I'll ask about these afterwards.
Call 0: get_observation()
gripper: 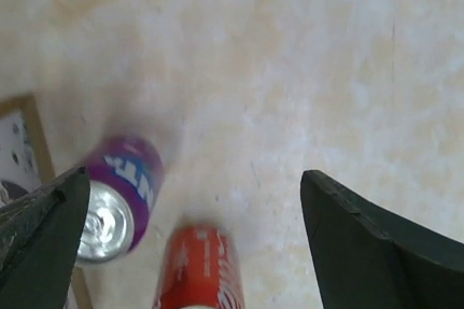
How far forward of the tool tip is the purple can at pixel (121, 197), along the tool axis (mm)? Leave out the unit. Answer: 41
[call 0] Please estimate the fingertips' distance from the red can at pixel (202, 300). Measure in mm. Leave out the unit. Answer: 148
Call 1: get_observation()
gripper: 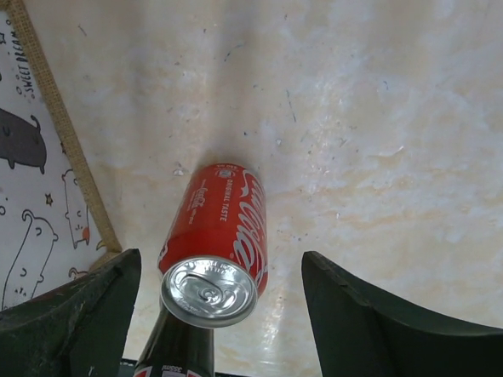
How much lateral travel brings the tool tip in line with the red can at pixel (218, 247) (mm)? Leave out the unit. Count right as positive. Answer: -3
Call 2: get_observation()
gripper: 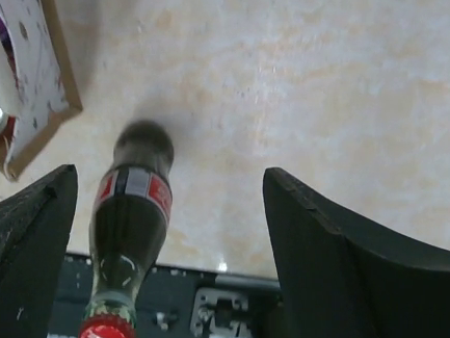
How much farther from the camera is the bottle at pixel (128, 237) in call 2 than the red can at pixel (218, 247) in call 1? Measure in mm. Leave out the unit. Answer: 79
